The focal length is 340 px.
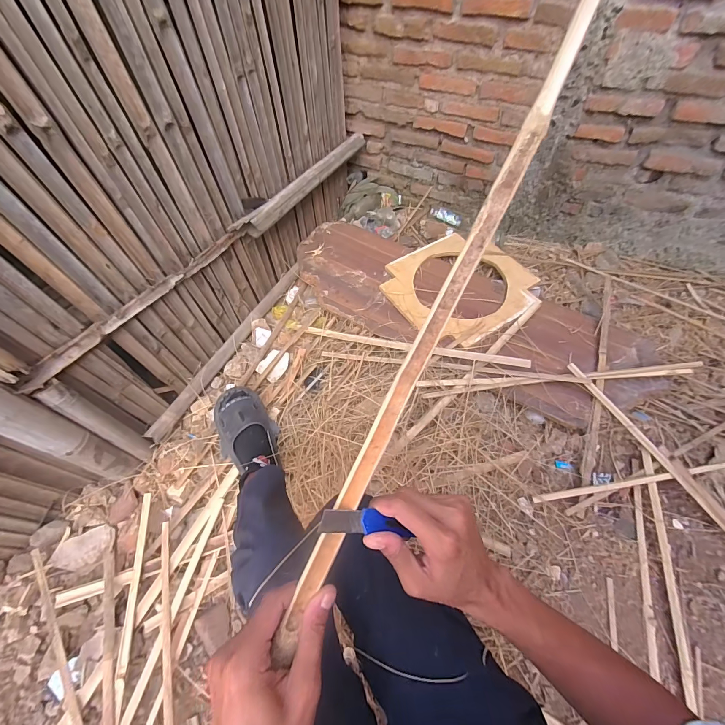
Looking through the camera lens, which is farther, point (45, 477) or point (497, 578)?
point (45, 477)

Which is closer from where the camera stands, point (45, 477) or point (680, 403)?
point (45, 477)

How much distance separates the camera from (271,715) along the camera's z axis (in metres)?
0.230

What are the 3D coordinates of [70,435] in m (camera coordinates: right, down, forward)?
(-0.633, 0.158, 0.727)

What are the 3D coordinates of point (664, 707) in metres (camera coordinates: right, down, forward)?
(0.285, 0.326, 0.317)

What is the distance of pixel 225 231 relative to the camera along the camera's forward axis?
0.978 m

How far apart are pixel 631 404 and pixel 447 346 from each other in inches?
21.14

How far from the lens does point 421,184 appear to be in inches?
57.30

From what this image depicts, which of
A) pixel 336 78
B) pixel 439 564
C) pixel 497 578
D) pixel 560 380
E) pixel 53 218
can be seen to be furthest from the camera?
pixel 336 78

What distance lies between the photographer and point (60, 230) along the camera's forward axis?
2.113 feet

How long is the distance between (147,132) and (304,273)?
63.3 cm

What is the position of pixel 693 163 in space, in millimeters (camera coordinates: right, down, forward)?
(1061, -638, 1074)

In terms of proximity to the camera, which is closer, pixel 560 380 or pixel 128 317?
pixel 128 317

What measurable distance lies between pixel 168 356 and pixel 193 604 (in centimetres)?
61.1

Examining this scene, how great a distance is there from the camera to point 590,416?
36.60 inches

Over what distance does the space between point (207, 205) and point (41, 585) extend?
3.191 ft

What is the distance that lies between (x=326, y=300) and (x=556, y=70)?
93.8 cm

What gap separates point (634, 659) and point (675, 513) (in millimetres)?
367

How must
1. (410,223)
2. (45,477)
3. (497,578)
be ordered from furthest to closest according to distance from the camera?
(410,223) > (45,477) > (497,578)

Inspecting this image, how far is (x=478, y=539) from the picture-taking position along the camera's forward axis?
320 millimetres

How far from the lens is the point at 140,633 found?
0.710m

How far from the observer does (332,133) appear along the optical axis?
4.160ft

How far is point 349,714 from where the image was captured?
421 mm
